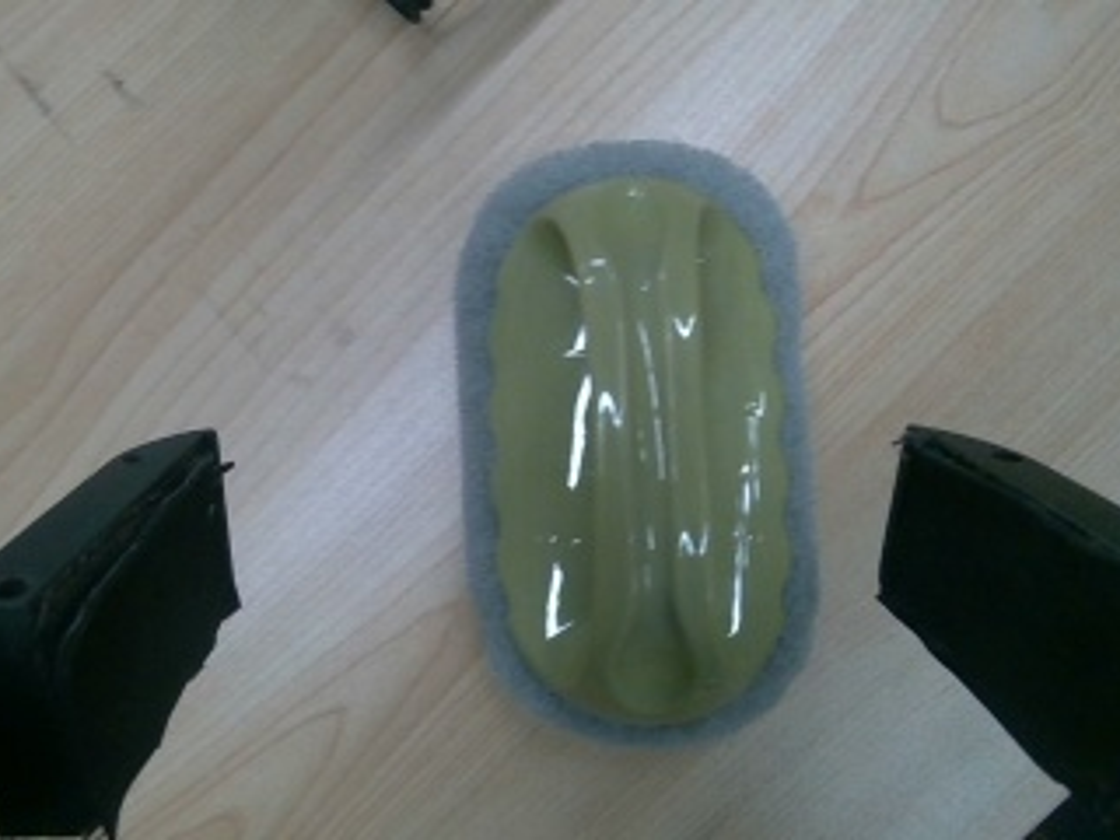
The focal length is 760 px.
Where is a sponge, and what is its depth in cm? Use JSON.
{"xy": [628, 309], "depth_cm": 15.2}
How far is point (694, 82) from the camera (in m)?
0.20
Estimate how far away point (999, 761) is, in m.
0.17
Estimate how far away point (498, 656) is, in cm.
18.5
